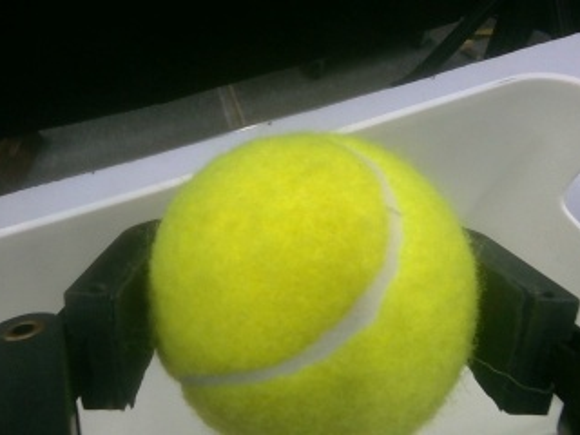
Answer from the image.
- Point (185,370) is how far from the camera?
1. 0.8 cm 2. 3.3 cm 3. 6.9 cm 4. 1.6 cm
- 3
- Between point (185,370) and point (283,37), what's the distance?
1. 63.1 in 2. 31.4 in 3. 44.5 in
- 3
